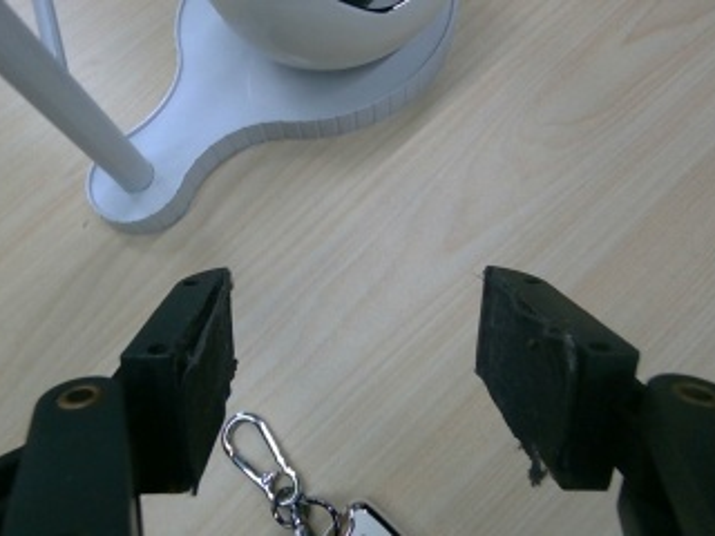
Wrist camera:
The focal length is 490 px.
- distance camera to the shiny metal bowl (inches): shiny metal bowl not visible
- depth at the surface at x=577, y=483 (inches): 3
